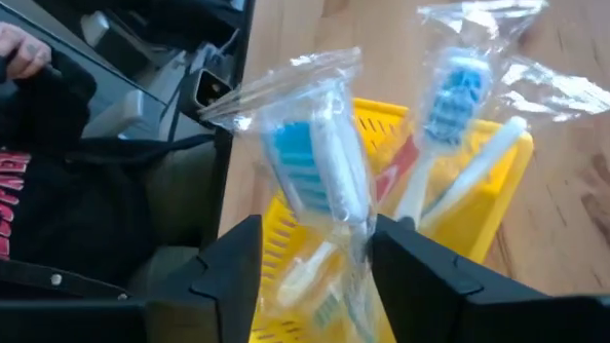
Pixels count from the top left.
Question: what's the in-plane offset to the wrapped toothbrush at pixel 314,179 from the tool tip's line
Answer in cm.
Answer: left: 0.2 centimeters, up: 1.6 centimeters

